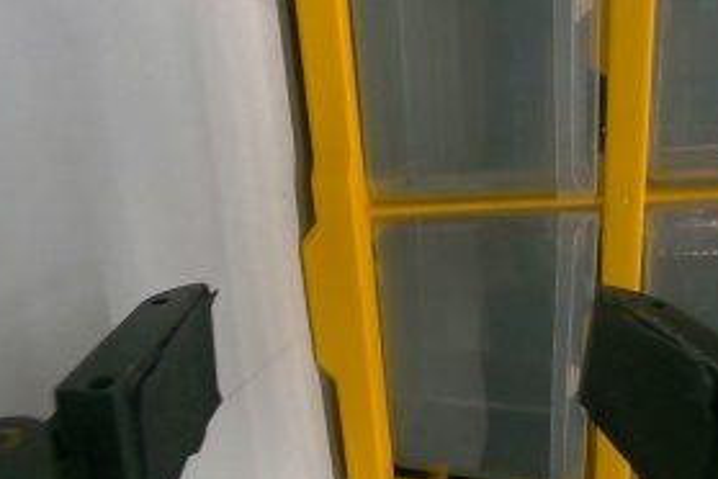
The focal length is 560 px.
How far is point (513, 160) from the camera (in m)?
0.189
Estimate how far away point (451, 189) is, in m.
0.200
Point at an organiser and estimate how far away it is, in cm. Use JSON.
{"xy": [477, 75], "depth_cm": 18.6}
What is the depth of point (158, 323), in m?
0.081
